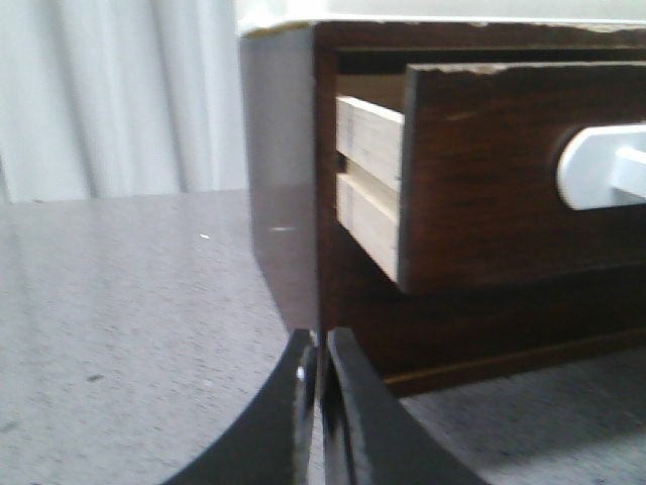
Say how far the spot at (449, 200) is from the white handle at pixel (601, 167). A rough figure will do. 0.05m
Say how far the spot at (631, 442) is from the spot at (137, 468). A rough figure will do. 0.26m
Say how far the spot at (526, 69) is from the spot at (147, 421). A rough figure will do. 0.26m
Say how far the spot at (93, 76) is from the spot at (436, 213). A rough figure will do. 0.64m
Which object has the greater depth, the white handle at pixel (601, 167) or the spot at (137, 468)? The spot at (137, 468)
